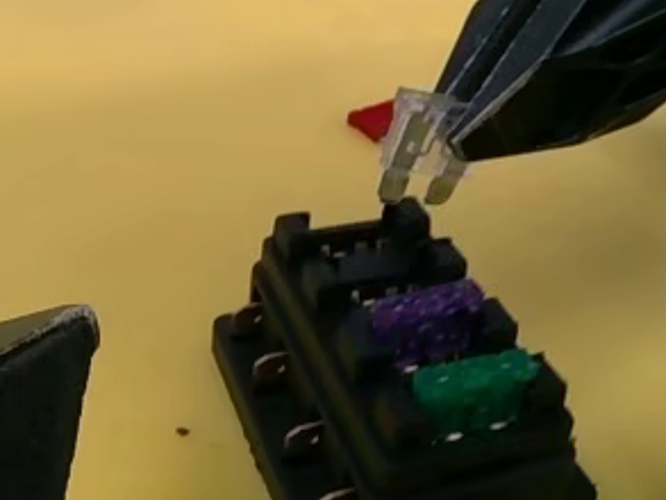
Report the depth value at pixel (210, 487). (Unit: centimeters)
About 16.1 centimeters.
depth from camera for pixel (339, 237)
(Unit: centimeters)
Around 17.5 centimeters.
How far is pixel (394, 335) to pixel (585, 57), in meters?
approx 0.054 meters
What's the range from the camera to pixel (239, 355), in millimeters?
Approximately 181 millimeters.
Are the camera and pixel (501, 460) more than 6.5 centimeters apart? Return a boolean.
True
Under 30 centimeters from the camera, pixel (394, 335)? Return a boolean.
True
